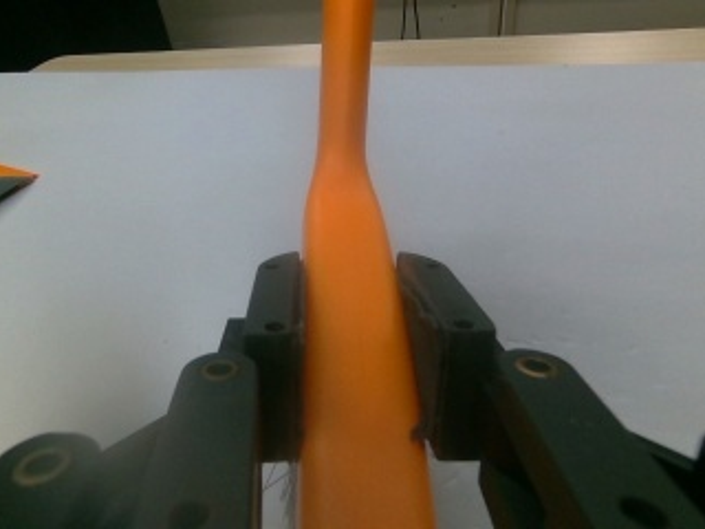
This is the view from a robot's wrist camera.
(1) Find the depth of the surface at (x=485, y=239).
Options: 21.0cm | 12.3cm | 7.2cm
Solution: 21.0cm
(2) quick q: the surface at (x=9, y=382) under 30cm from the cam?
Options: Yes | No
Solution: Yes
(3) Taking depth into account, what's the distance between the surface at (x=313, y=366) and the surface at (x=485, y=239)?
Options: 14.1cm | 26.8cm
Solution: 14.1cm
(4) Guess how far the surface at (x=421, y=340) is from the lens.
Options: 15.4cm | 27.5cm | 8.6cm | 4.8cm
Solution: 8.6cm
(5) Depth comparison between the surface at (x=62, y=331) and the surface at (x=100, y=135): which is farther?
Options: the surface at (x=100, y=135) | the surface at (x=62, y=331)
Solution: the surface at (x=100, y=135)
